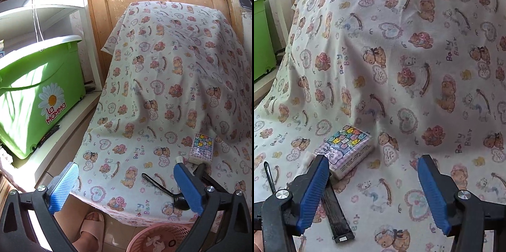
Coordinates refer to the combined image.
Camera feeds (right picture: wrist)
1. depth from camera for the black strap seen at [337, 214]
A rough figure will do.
Roughly 19 centimetres from the viewpoint.
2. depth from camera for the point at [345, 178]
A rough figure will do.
Roughly 24 centimetres from the viewpoint.
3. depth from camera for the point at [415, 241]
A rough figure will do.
Roughly 16 centimetres from the viewpoint.
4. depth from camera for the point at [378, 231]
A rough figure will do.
Roughly 18 centimetres from the viewpoint.
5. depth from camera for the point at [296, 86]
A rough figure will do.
Roughly 33 centimetres from the viewpoint.
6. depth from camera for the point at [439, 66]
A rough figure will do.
Roughly 22 centimetres from the viewpoint.
